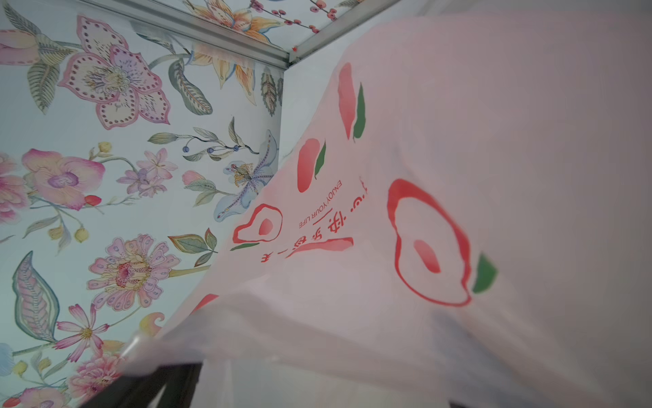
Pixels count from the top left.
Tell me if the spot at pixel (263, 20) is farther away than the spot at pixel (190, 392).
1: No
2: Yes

2

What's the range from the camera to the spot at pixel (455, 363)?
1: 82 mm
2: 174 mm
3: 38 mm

1

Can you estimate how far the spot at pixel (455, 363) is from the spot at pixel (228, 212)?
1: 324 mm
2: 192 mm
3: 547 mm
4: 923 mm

3

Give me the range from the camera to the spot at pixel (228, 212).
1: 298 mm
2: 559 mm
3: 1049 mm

2

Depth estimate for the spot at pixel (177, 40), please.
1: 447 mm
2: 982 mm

1

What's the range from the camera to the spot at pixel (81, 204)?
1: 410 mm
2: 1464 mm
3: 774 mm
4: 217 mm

1

